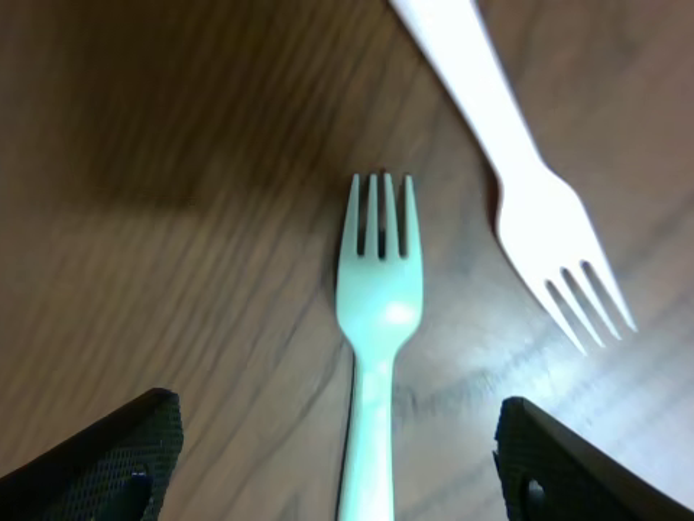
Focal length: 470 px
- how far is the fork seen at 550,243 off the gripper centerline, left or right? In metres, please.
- right 0.064 m
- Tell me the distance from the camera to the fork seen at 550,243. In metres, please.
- 0.140 m
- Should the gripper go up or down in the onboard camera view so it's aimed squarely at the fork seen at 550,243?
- up
